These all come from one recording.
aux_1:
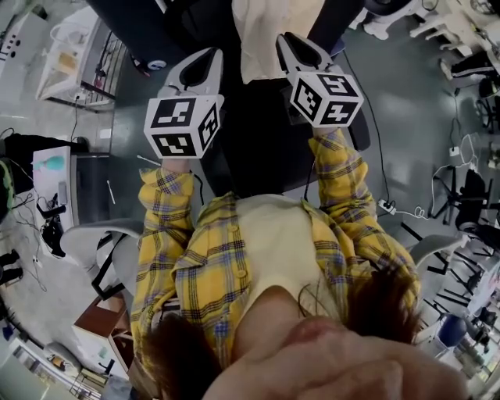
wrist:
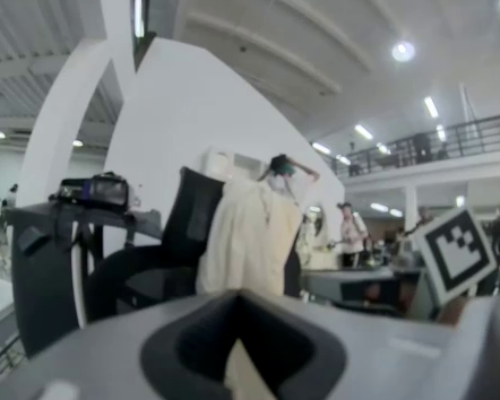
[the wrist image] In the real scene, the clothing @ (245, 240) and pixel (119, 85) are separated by 2.1 metres, point to point.
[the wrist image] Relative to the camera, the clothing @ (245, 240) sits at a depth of 0.3 metres.
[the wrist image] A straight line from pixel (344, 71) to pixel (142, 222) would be 6.6 metres long.
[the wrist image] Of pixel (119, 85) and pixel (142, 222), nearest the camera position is pixel (142, 222).
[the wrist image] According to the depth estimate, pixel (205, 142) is 2.0 metres from the camera.
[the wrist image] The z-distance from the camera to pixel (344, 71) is 4.4 metres.
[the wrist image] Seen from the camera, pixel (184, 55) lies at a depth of 2.0 metres.
